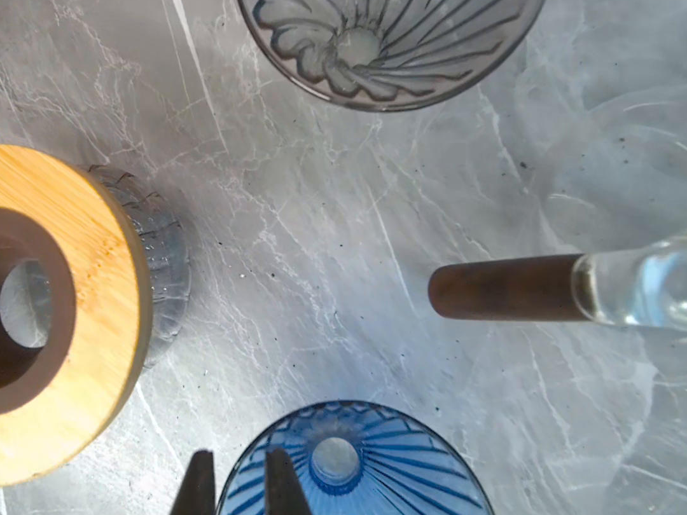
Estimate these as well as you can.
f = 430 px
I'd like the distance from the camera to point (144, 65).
8.8 inches

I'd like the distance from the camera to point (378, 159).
9.3 inches

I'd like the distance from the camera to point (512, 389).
9.5 inches

